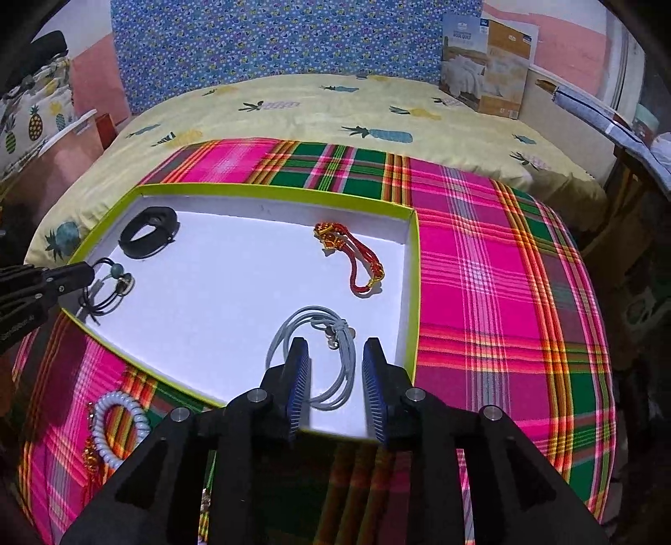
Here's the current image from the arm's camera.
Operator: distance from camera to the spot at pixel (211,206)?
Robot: 20.9 cm
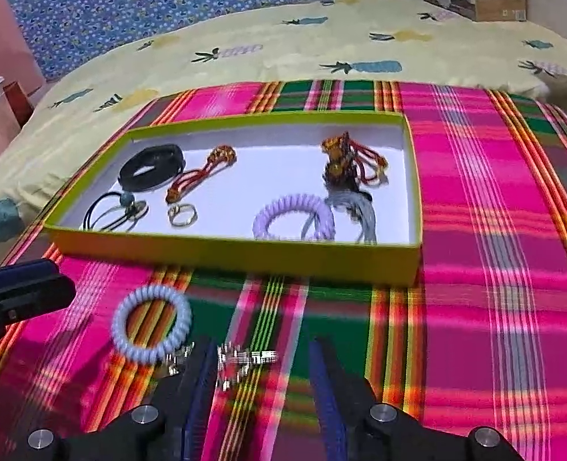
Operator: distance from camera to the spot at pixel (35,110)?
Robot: 99.4 cm
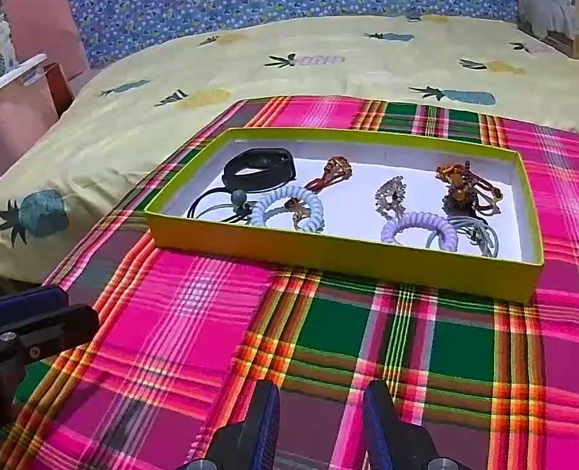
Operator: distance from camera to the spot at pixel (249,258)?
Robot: 28.1 cm
